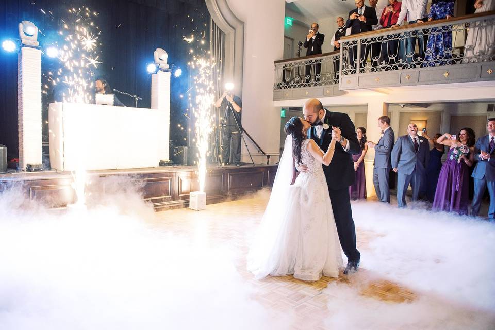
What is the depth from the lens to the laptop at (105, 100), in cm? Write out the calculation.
Opposite edges: (94, 98), (114, 99)
Actual size across the line of sight ≈ 35.2 cm
Size in pixels = √((114 − 94)² + (99 − 98)²) = 20 px
Focal length ≈ 370 px
Depth = focal length × actual size ÷ size in pixels = 370 × 35.2 ÷ 20 = 651.2 cm
